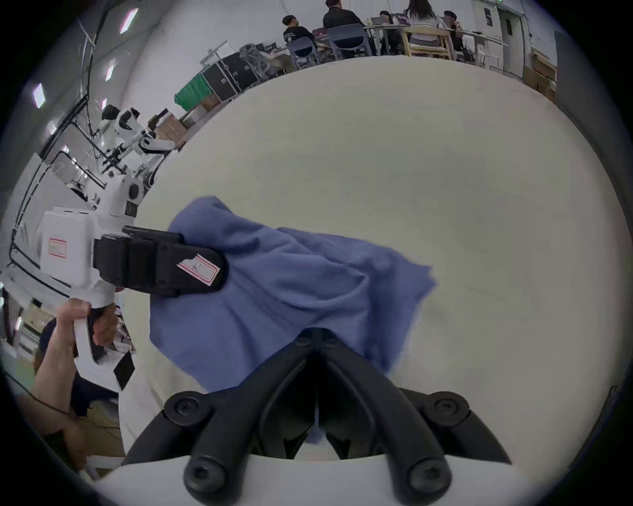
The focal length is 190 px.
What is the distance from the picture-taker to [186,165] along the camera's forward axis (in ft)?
1.87

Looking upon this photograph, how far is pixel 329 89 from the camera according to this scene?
1.365 ft

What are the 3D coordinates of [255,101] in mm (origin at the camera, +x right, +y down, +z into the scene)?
(-280, -695, 645)

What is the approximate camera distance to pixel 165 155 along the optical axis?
166.2cm

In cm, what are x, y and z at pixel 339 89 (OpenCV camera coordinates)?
(6.6, -46.6, 39.5)

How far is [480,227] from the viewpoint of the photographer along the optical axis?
0.15 metres

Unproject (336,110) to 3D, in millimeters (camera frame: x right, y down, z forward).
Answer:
(44, -309, 329)

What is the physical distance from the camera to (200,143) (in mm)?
645

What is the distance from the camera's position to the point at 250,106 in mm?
620

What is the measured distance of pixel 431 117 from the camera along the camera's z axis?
0.24 m

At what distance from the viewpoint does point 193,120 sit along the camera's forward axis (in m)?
4.54

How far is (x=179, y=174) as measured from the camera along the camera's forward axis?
561mm
